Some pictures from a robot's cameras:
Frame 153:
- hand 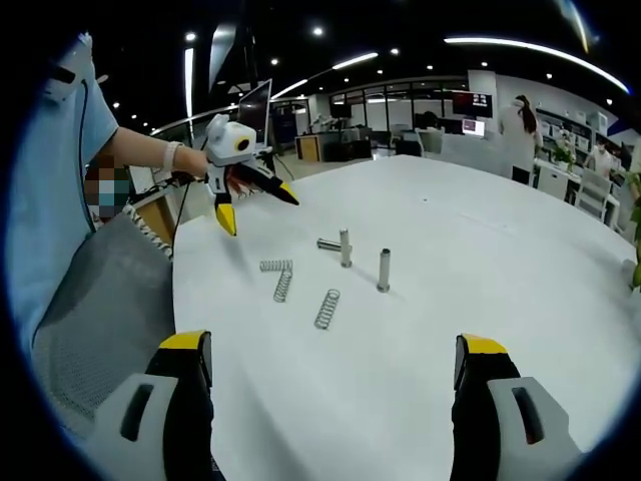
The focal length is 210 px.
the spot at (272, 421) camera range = 0.133 m
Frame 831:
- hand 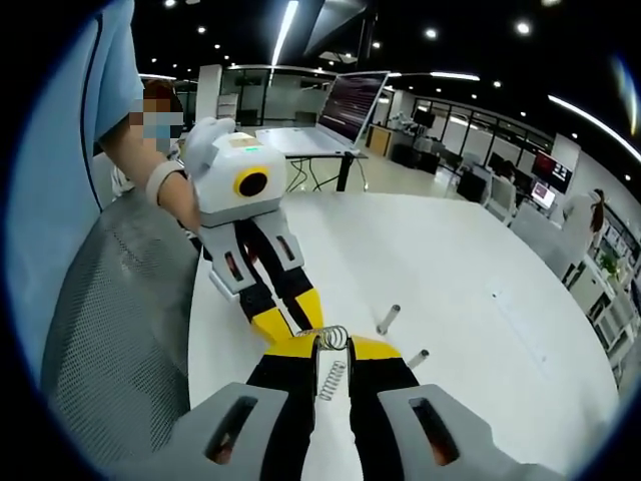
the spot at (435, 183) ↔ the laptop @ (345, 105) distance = 4.079 m
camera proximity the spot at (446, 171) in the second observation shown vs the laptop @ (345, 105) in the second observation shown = the laptop @ (345, 105) in the second observation shown
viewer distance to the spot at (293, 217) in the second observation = 0.487 m
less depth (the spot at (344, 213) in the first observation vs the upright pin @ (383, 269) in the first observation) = the upright pin @ (383, 269) in the first observation
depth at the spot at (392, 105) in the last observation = 4.966 m
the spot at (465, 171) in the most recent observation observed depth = 3.599 m
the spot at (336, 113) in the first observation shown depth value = 4.409 m
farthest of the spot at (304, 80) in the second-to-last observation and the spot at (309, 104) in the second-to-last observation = the spot at (309, 104) in the second-to-last observation
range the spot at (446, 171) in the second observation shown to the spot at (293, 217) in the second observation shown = 5.107 m
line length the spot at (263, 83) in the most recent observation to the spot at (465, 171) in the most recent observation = 5.496 m
